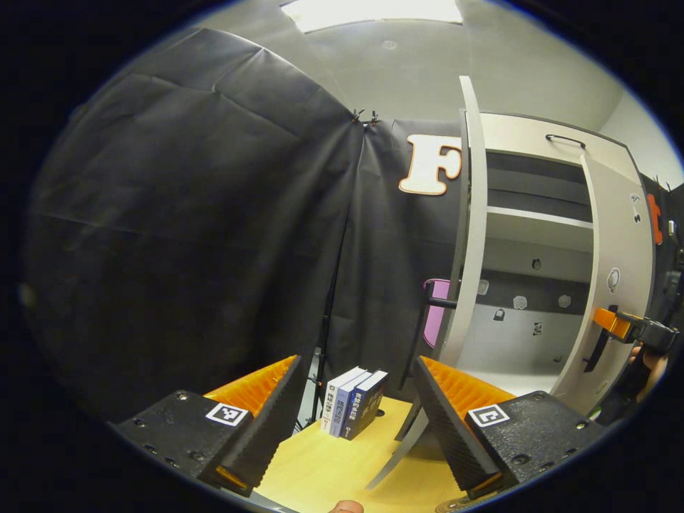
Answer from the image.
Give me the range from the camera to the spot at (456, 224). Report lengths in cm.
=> 64.9 cm
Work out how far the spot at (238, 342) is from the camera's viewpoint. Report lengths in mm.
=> 478 mm
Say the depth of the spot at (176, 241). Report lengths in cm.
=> 34.3 cm
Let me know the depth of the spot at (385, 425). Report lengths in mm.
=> 628 mm
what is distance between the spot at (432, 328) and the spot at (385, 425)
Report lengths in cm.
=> 48.9 cm
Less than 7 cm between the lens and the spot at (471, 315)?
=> No
